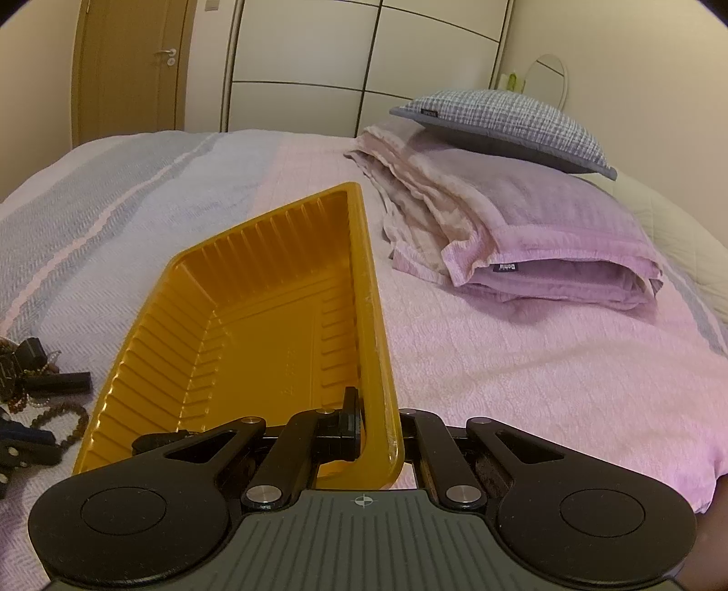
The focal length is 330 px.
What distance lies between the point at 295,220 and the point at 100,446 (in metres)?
0.241

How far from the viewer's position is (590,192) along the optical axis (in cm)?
41.7

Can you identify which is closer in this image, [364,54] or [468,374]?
[468,374]

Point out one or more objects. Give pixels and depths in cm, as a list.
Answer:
- grey checked pillow (504, 125): 49.4 cm
- folded pink blanket (523, 236): 35.4 cm

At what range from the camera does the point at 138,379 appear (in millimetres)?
211

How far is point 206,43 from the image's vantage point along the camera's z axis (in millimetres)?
1396

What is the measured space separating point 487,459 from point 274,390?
16.4 centimetres

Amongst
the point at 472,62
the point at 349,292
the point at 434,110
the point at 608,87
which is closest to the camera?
the point at 349,292

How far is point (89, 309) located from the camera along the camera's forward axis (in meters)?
0.268

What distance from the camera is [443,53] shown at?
5.638 feet

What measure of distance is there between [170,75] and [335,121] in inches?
45.10

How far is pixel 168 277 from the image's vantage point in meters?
0.285

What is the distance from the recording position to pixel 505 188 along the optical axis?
378 mm

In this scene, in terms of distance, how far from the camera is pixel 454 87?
74.17 inches

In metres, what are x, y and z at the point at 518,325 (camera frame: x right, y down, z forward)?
(0.192, 0.015, 0.390)

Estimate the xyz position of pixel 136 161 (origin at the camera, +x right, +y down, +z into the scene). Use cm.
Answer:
(-61.6, -41.3, 70.1)

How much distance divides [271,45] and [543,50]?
1.680 m

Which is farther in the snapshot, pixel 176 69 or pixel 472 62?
pixel 472 62
